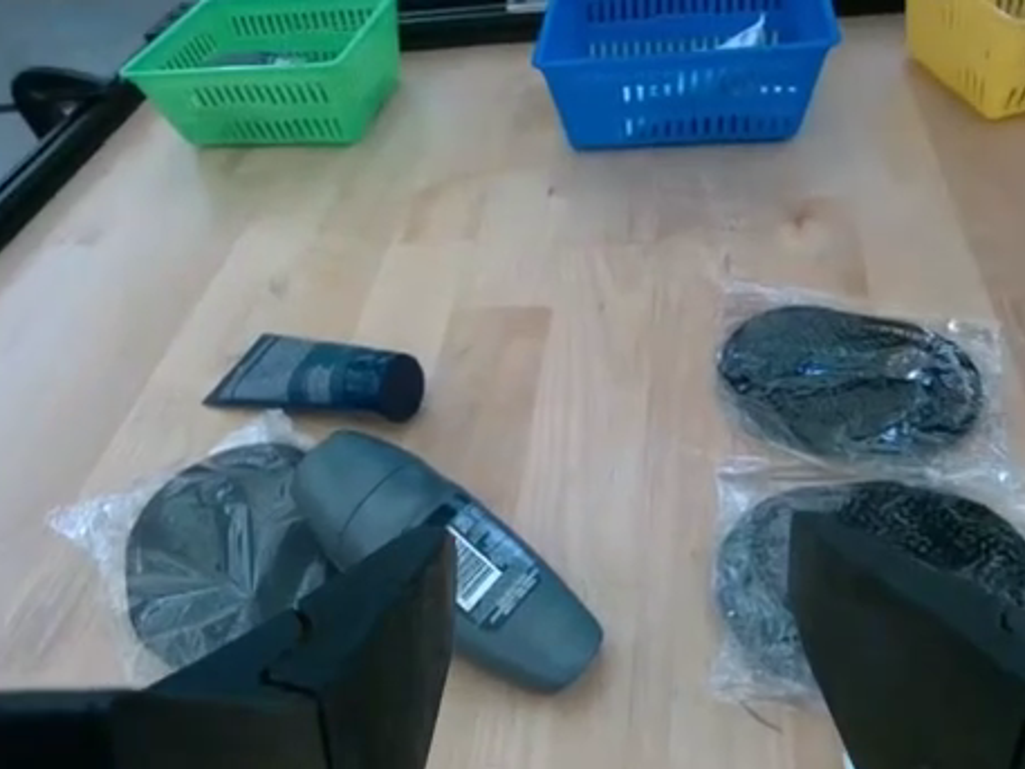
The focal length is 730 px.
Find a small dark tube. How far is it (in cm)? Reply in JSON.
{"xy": [317, 377], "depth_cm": 29.2}
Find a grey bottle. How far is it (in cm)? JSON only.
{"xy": [532, 631], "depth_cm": 21.0}
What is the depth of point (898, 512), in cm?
23.6
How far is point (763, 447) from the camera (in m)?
0.268
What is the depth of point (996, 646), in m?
0.065
